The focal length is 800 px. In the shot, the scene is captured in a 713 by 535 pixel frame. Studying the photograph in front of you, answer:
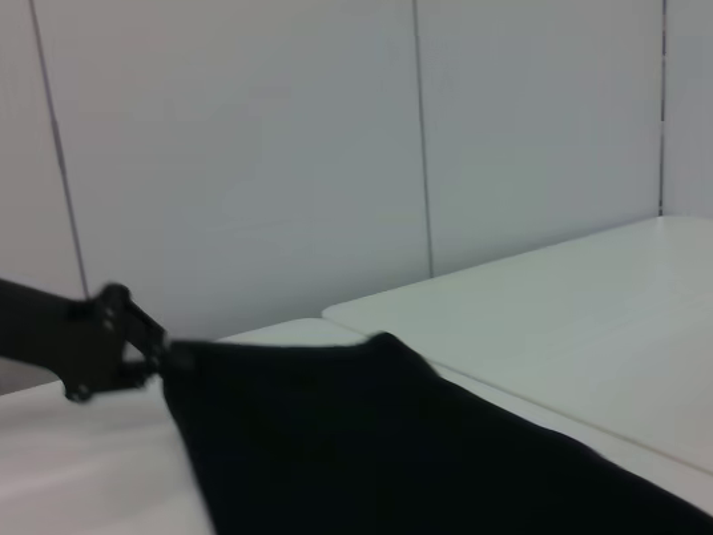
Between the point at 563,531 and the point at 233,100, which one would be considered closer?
the point at 563,531

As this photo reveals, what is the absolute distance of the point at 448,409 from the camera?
577 millimetres

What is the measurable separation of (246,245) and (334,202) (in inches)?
4.37

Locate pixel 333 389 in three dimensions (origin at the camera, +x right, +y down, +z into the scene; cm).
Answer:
(-1.8, 9.6, 63.3)

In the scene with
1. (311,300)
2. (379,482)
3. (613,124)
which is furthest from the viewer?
(613,124)

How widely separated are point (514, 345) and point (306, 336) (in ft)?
0.67

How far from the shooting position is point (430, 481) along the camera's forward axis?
0.48 metres

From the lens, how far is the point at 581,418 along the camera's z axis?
0.54 metres

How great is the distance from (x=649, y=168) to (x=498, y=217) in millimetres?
260

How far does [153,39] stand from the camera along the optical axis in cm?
77.7

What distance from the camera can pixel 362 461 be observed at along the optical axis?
0.51 metres

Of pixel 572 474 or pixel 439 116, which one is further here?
pixel 439 116

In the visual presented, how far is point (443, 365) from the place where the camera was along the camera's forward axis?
0.67 metres

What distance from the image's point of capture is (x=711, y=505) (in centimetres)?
42.5

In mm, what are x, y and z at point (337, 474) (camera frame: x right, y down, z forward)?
(-12, 128, 498)

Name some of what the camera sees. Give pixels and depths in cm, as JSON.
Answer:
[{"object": "shirt", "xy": [430, 485], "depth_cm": 47.5}]

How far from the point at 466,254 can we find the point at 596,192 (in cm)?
21.9

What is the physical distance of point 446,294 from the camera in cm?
87.7
